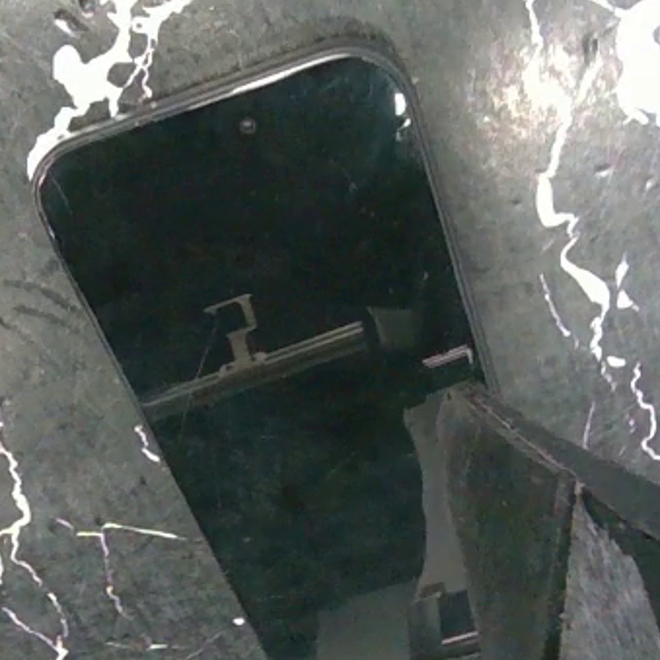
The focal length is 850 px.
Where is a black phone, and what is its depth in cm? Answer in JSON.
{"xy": [238, 207], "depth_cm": 15.5}
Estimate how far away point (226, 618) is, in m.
0.210
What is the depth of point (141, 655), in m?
0.217
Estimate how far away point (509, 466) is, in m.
0.111
